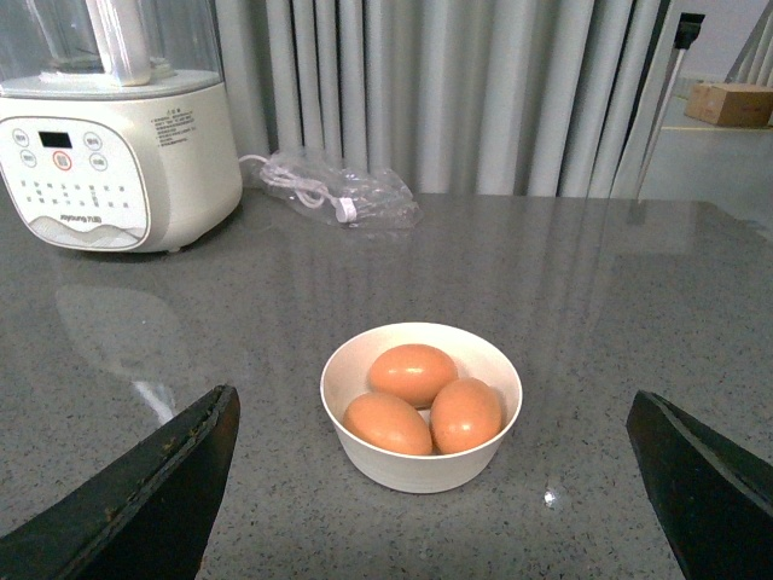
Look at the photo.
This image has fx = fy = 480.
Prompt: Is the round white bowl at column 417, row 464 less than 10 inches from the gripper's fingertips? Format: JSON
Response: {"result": true}

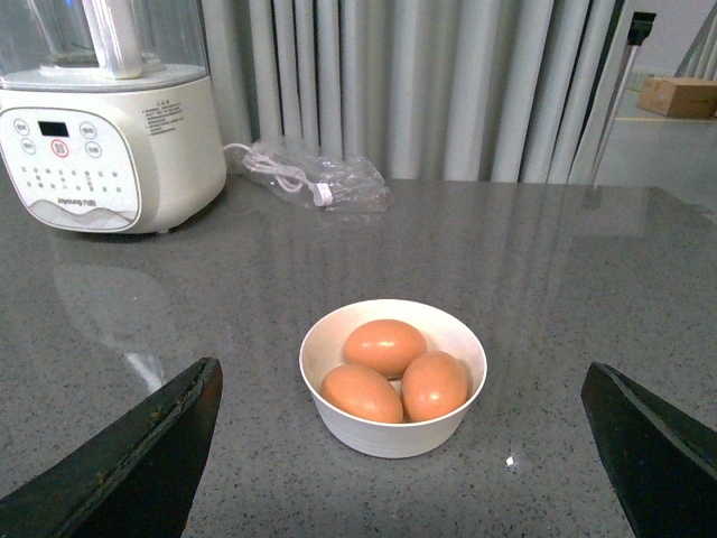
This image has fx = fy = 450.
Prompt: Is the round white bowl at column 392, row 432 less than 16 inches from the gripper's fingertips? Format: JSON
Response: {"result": true}

